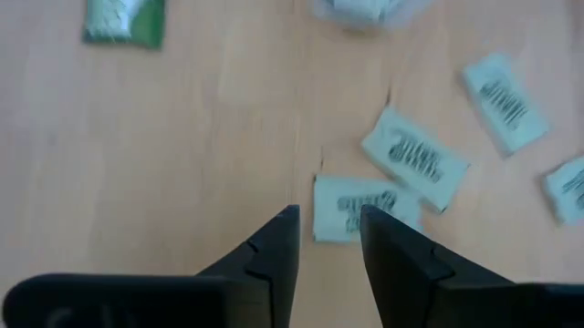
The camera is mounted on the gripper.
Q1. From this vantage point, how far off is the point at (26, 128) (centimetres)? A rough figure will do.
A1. 14cm

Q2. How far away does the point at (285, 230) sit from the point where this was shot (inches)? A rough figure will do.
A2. 3in

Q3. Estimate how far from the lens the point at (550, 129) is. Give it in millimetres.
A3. 190mm

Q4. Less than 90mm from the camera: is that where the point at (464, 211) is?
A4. No

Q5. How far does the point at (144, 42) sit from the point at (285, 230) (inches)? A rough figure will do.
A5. 5in

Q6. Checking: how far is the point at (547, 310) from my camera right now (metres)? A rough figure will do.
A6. 0.03m

